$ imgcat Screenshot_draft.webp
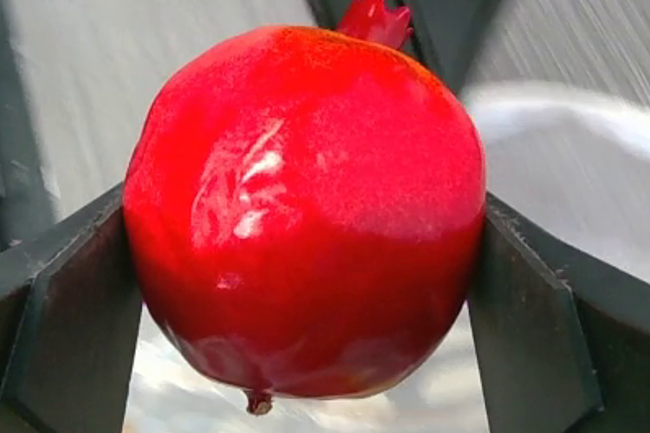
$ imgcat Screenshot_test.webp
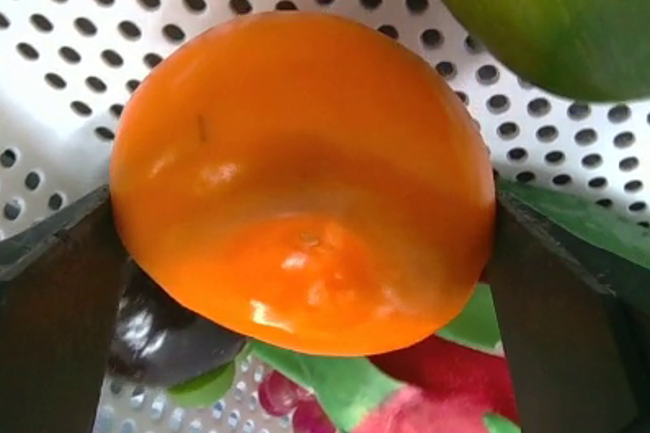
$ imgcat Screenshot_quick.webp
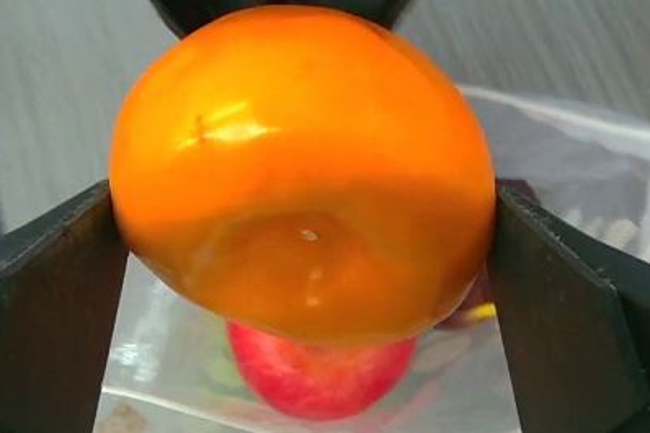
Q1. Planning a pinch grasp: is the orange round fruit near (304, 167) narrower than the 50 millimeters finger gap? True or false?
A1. False

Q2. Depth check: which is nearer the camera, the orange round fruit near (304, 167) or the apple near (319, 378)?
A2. The orange round fruit

